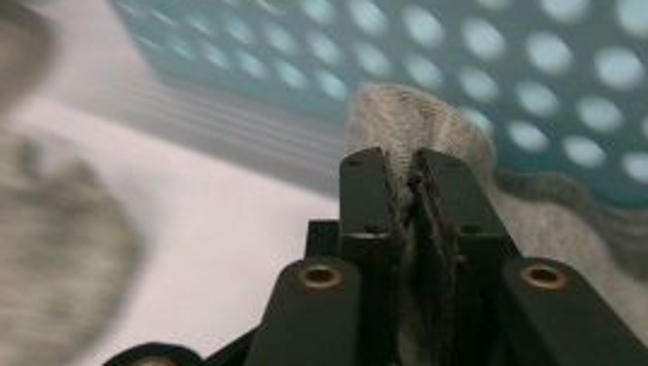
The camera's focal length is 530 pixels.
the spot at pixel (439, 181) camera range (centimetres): 8.6
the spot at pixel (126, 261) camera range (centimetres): 16.3
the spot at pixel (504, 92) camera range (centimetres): 12.9
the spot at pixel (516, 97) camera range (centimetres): 12.9
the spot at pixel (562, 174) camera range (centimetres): 13.9
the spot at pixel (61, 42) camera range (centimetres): 23.2
